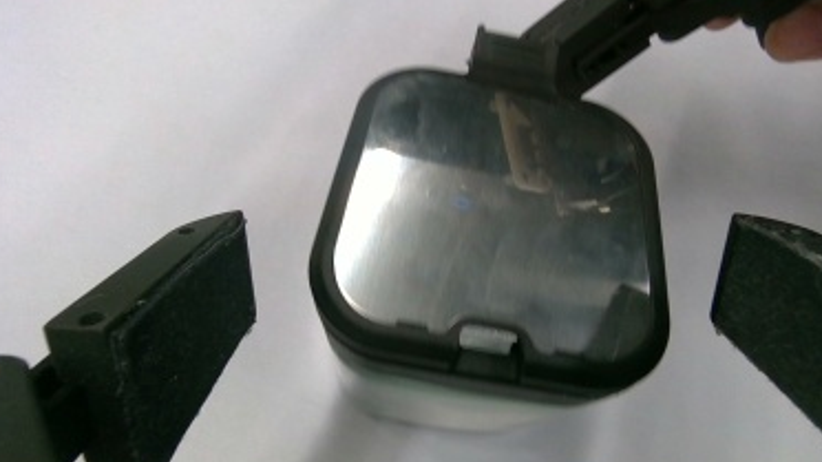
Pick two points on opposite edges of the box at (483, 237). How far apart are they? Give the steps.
Physical span ≈ 7.6 cm
Endpoints: (326, 204), (663, 276)
Span in pixels = √((663 - 326)² + (276 - 204)²) = 345 px
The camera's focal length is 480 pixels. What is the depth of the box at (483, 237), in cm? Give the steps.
Depth = focal length × physical span / span in pixels = 480 × 7.6 / 345 = 10.6 cm
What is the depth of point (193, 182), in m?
0.20
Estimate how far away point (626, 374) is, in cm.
9.4
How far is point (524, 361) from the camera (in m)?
0.09
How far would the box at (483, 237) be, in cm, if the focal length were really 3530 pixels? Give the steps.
Depth = focal length × physical span / span in pixels = 3530 × 7.6 / 345 = 77.8 cm
